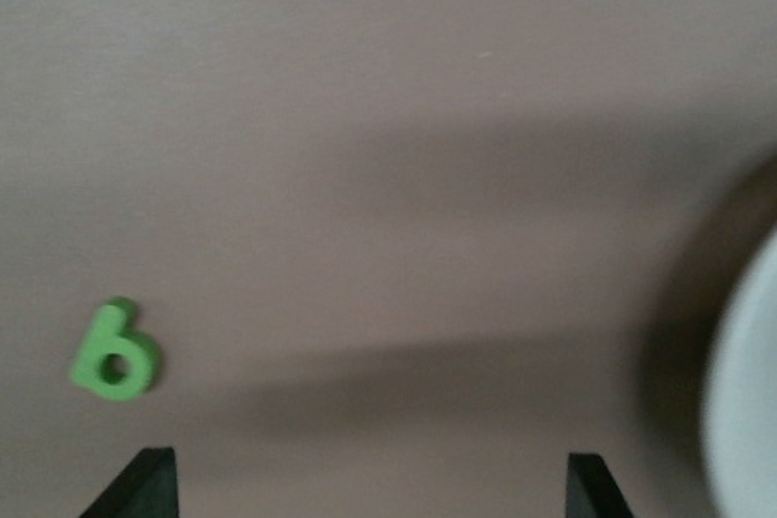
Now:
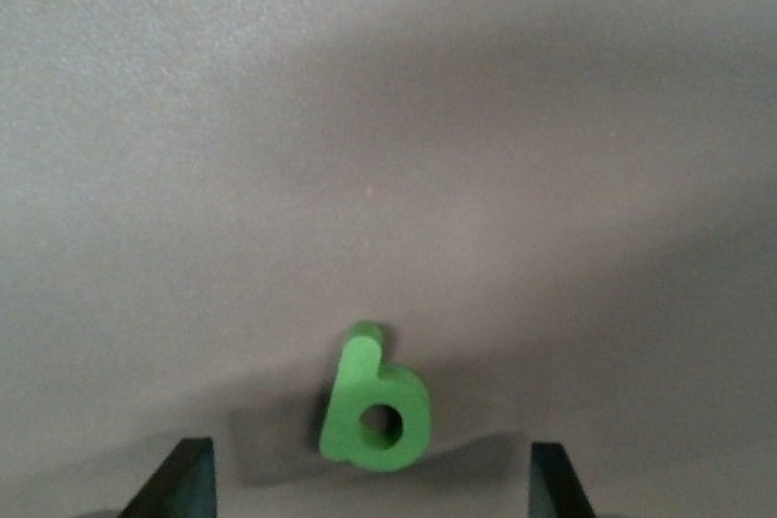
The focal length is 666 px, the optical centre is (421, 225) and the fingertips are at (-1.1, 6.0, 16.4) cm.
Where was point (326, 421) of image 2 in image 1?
[77, 358]
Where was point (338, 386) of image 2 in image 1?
[87, 336]
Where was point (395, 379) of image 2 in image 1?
[132, 339]
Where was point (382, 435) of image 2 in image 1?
[114, 374]
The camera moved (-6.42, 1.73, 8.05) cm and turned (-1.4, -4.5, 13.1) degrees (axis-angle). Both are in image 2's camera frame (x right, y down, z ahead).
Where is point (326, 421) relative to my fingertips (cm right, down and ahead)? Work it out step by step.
Same point in image 1: (77, 358)
Lens distortion: small
Corrected for the turn = (77, 358) rotated by (1.4, 4.5, -13.1) degrees = (177, 403)
Shift in x = 177 − 326 = -149 px
Pixels from centre = 177 − 421 = -244 px
Depth = (focal length × move right − pixels from centre × move ahead) ÷ shift = (666 × (-6.42) − (-244) × 8.05) ÷ (-149) = (-4275.72 − (-1964.2)) ÷ (-149) = -2311.52 ÷ (-149) = 15.5 cm
Right of the camera = (x − centre x) × depth ÷ focal length = (326 − 421) × 15.5 ÷ 666 = -2.2 cm
Down from the camera = (y − centre y) × depth ÷ focal length = (421 − 225) × 15.5 ÷ 666 = 4.6 cm
From the fingertips = (right, down, depth) − fingertips = (-2.2, 4.6, 15.5) − (-1.1, 6.0, 16.4) = (-1.1, -1.4, -0.9) cm
Between the fingers? maybe
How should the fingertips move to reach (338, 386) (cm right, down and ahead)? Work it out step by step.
Same point in image 1: (87, 336)
Lens distortion: small
Corrected for the turn = (87, 336) rotated by (1.4, 4.5, -13.1) degrees = (181, 380)
Shift in x = 181 − 338 = -157 px
Pixels from centre = 181 − 421 = -240 px
Depth = (focal length × move right − pixels from centre × move ahead) ÷ shift = (666 × (-6.42) − (-240) × 8.05) ÷ (-157) = (-4275.72 − (-1932)) ÷ (-157) = -2343.72 ÷ (-157) = 14.9 cm
Right of the camera = (x − centre x) × depth ÷ focal length = (338 − 421) × 14.9 ÷ 666 = -1.9 cm
Down from the camera = (y − centre y) × depth ÷ focal length = (386 − 225) × 14.9 ÷ 666 = 3.6 cm
From the fingertips = (right, down, depth) − fingertips = (-1.9, 3.6, 14.9) − (-1.1, 6.0, 16.4) = (-0.8, -2.4, -1.5) cm
Between the fingers? no
